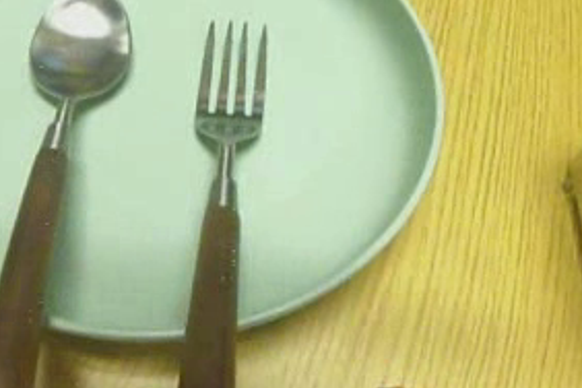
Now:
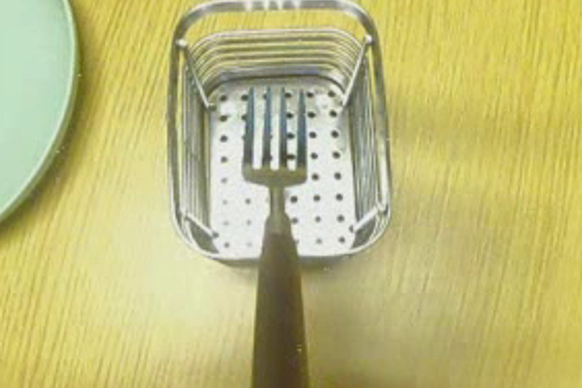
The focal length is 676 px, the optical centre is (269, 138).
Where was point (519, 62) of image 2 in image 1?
out of view
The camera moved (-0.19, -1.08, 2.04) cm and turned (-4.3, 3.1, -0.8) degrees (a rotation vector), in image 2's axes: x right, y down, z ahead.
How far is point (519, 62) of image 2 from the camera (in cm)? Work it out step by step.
Match in image 1: out of view, so can't triangulate
Estimated depth ≈ 33.3 cm
